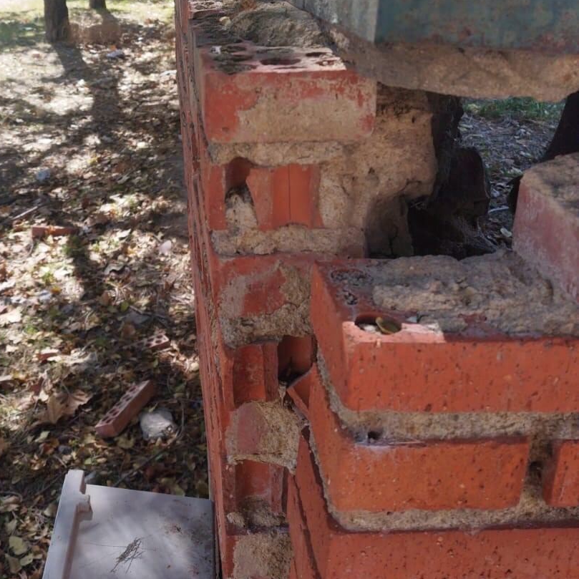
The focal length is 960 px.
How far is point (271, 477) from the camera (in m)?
1.397
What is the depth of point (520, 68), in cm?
106.5
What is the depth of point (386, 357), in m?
1.016
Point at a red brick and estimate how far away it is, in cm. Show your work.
Location: (413, 466)
Opposite edges: (317, 453), (521, 485)
Size in pixels = √((521 − 317)² + (485 − 453)²) = 206 px
True size ≈ 22.8 cm
Depth = focal length × true size ÷ size in pixels = 960 × 22.8 ÷ 206 = 106.3 cm
